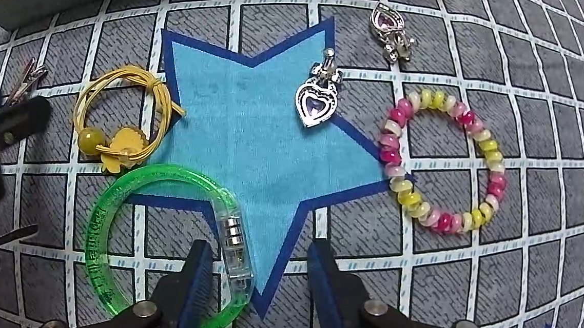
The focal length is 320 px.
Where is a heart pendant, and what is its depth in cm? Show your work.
Location: (316, 103)
Edges: (307, 81), (325, 120)
Size in pixels = sqrt((325 - 307)**2 + (120 - 81)**2) = 43 px
Physical size ~ 1.9 cm
Depth = focal length * physical size / size in pixels = 320 * 1.9 / 43 = 14.1 cm
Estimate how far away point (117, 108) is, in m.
0.139
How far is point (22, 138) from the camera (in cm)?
11.5
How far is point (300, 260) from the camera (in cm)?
12.5
